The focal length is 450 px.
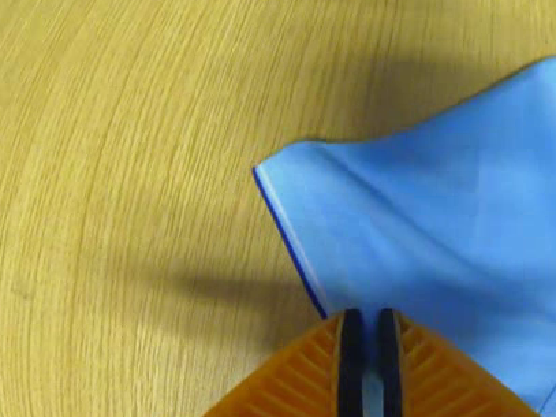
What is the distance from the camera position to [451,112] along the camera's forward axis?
159 mm

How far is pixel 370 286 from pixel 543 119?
0.101m

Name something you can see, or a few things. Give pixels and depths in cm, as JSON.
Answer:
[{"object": "wooden table", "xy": [68, 193], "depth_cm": 19.5}]

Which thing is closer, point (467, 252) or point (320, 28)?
point (467, 252)

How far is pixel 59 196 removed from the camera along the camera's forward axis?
19.6cm

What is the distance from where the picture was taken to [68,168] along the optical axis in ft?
0.648

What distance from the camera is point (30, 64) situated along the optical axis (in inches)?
8.66

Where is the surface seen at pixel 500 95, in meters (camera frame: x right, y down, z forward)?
(0.089, -0.051, 0.153)

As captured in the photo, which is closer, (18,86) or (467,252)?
(467,252)

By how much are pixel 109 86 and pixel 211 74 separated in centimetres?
5.6

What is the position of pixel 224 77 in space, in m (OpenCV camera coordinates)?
(-0.026, -0.066, 0.188)

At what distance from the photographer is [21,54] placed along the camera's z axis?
0.224 meters

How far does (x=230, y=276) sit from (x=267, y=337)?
0.098 feet

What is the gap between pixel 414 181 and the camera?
153mm

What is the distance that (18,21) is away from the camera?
233 millimetres

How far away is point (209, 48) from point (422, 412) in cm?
18.6

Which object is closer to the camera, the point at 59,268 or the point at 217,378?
the point at 217,378

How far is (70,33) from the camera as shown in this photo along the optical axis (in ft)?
0.713
